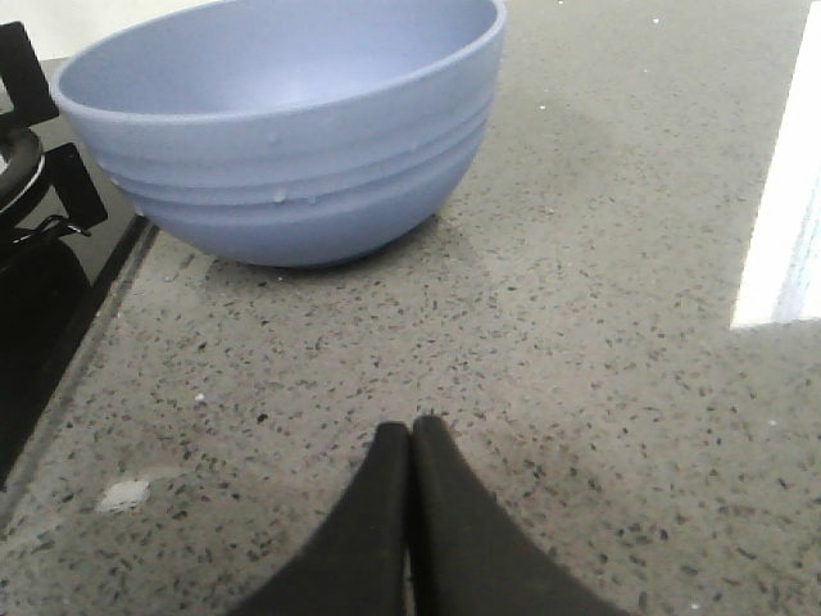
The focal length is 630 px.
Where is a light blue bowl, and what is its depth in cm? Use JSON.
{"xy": [286, 134], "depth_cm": 15.8}
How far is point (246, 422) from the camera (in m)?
0.173
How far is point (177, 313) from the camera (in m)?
0.216
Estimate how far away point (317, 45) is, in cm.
28.0
